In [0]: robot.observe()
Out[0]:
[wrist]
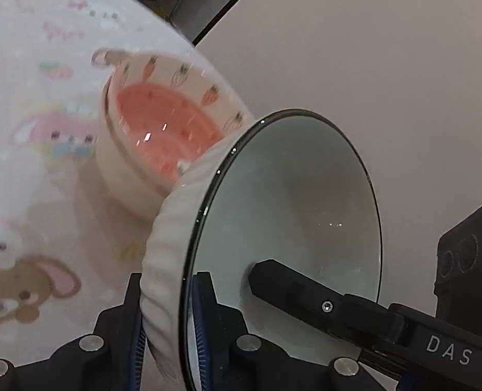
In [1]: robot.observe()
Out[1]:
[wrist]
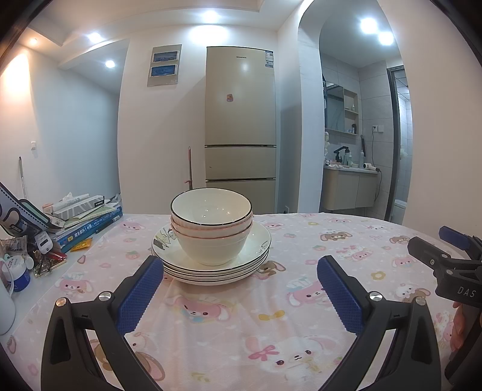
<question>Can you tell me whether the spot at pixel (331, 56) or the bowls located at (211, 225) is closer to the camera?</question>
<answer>bowls located at (211, 225)</answer>
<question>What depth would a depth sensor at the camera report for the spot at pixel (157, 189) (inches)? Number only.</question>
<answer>67.1</answer>
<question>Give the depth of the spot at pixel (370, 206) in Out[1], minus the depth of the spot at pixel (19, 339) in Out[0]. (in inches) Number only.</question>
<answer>72.0</answer>
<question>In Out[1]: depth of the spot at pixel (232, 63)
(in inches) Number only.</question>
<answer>42.6</answer>
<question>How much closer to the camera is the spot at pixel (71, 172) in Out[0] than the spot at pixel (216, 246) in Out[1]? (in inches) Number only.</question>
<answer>1.4</answer>
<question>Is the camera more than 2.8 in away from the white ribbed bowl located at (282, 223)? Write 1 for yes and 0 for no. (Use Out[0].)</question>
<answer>1</answer>
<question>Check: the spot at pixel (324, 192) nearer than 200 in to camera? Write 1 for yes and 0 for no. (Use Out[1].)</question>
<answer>1</answer>
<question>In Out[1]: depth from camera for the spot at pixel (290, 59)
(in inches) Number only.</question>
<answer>52.6</answer>
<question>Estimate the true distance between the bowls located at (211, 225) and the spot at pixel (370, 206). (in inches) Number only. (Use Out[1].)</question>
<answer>95.5</answer>
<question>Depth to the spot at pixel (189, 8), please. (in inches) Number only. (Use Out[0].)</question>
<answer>75.8</answer>
